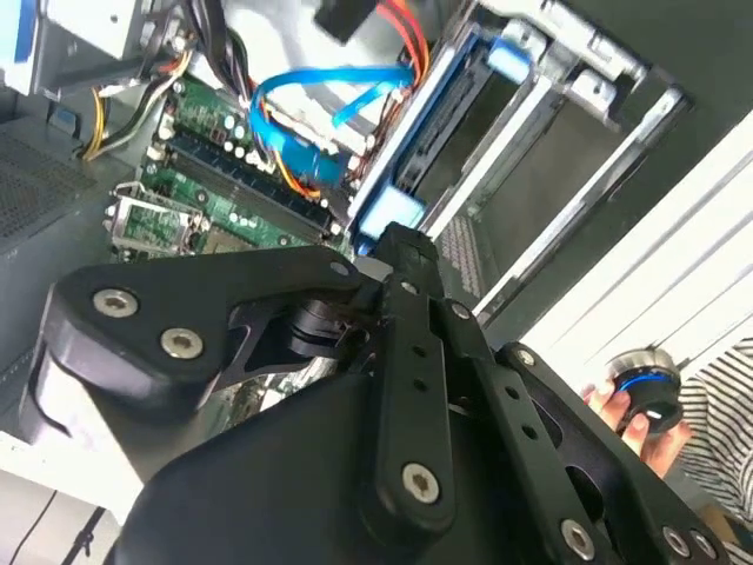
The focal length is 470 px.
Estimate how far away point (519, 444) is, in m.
0.079
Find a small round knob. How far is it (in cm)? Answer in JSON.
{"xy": [645, 383], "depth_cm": 42.8}
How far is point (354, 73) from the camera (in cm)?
22.8
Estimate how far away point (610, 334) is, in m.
0.444
